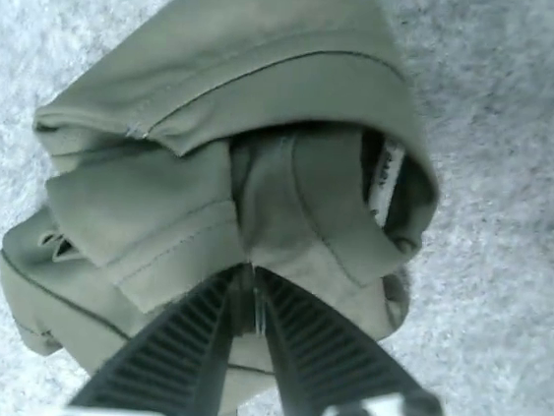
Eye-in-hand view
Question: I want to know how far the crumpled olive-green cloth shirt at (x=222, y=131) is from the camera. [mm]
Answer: 128 mm

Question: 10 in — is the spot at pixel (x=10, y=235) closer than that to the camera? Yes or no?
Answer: Yes

